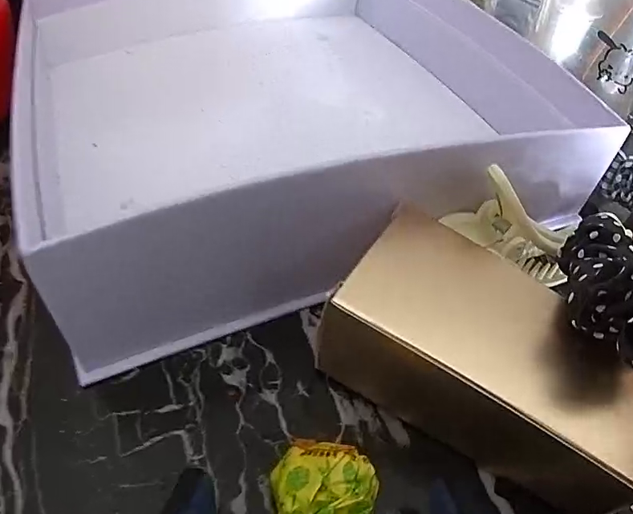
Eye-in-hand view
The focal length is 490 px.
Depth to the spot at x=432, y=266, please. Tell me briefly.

About 130mm.

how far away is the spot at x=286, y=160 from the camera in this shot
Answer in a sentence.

I'd say 208mm.

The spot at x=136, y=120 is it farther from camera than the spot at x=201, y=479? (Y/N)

Y

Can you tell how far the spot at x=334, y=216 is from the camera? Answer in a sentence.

I'd estimate 137mm.

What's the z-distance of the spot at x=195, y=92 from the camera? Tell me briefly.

240mm.

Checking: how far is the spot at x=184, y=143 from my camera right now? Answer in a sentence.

The camera is 210mm from the spot at x=184, y=143.

